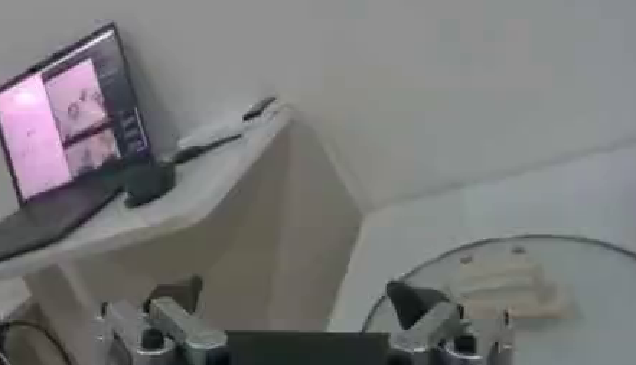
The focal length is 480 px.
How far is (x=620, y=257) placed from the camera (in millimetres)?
485

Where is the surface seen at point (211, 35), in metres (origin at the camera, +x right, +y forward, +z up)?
(-0.179, 0.779, 0.246)

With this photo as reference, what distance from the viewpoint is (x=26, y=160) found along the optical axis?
3.035ft

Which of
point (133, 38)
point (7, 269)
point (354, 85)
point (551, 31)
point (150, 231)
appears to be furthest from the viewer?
point (133, 38)

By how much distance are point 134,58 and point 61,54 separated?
0.526 feet

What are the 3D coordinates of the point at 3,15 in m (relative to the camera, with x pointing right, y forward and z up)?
(-0.617, 0.873, 0.329)

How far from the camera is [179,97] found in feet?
2.75

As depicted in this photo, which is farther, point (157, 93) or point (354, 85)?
point (157, 93)

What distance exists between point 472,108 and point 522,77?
0.254 feet

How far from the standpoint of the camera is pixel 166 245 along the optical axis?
95.9 cm

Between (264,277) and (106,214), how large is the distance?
0.38m

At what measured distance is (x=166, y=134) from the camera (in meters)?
0.87

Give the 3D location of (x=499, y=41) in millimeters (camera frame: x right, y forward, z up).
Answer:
(248, 673, 195)

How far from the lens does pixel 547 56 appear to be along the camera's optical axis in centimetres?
66.7

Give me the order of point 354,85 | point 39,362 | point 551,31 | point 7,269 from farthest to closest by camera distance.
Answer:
point 39,362, point 354,85, point 551,31, point 7,269

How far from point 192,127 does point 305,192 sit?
0.24 m

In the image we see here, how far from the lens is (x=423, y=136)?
0.75 metres

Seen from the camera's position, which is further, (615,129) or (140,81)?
(140,81)

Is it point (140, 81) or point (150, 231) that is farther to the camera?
point (140, 81)

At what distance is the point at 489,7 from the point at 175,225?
0.51 m

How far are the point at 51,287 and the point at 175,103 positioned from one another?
44.3cm

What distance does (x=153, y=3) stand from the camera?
2.576 feet

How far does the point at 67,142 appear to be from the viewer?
88.1 cm
